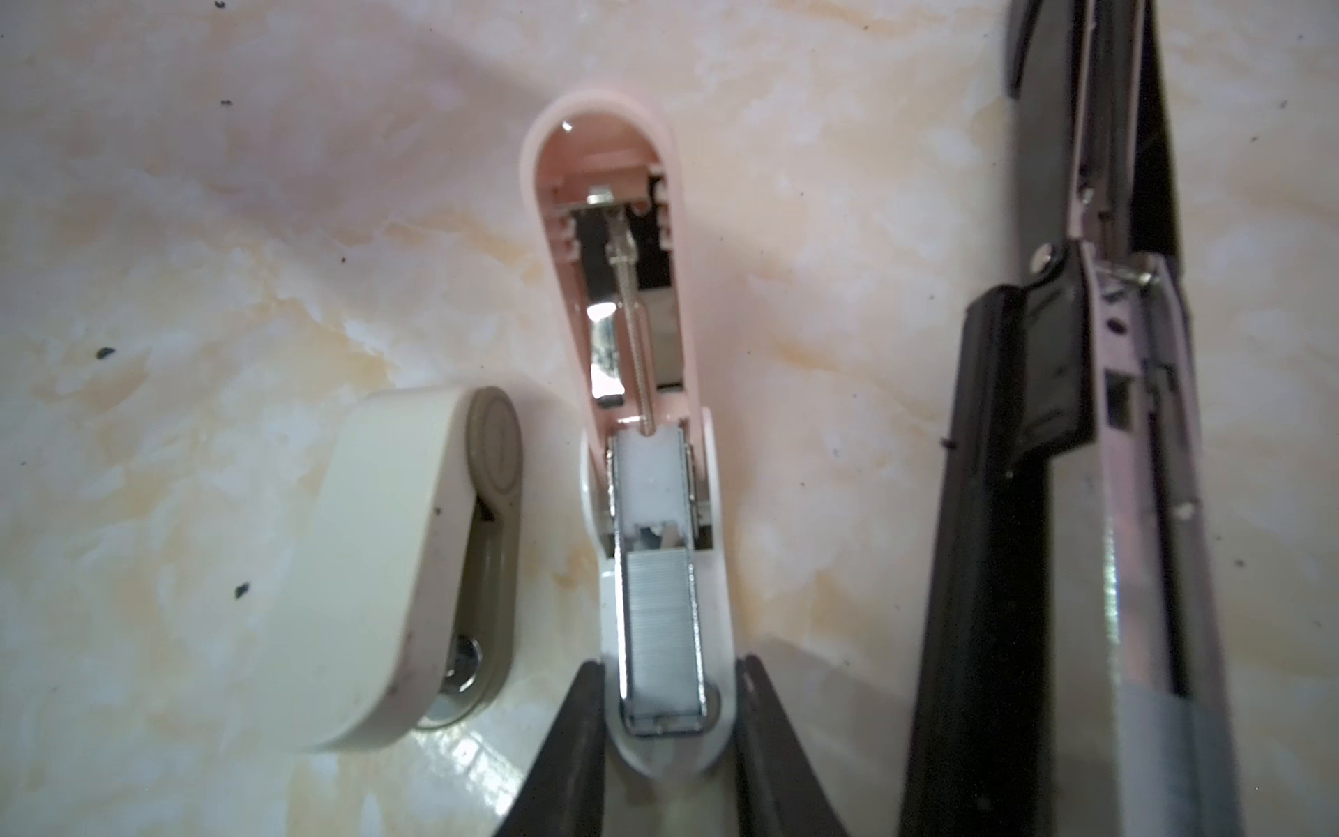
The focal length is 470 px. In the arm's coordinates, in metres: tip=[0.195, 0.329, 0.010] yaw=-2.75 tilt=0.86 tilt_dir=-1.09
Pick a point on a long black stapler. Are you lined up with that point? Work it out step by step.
Long black stapler: pixel (1072, 508)
Spot straight below the gripper: (660, 686)
Error right in the image: about 0.076 m
Error up in the image: about 0.028 m
Image right, in the arm's axes = (cos(yaw), sin(yaw)) = (cos(-2.75), sin(-2.75)) = (-0.924, -0.382)
Image up, in the arm's axes = (-sin(yaw), cos(yaw)) = (0.382, -0.924)
Move = error right * image right + error up * image up = 0.076 * (-0.924, -0.382) + 0.028 * (0.382, -0.924) = (-0.060, -0.055) m
Goal = tip + move = (0.195, 0.329) + (-0.060, -0.055) = (0.135, 0.274) m
Length of the move = sqrt((-0.060)^2 + (-0.055)^2) = 0.081 m
Lined up (within 0.02 m)? 0.081 >= 0.02, so no
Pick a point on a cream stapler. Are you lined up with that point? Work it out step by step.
Cream stapler: pixel (405, 566)
Spot straight below the gripper: (660, 686)
Error right in the image: about -0.039 m
Error up in the image: about 0.019 m
Image right, in the arm's axes = (cos(yaw), sin(yaw)) = (cos(-2.75), sin(-2.75)) = (-0.924, -0.382)
Image up, in the arm's axes = (-sin(yaw), cos(yaw)) = (0.382, -0.924)
Move = error right * image right + error up * image up = -0.039 * (-0.924, -0.382) + 0.019 * (0.382, -0.924) = (0.043, -0.003) m
Goal = tip + move = (0.195, 0.329) + (0.043, -0.003) = (0.238, 0.326) m
Length of the move = sqrt(0.043^2 + (-0.003)^2) = 0.043 m
Lined up (within 0.02 m)? 0.043 >= 0.02, so no
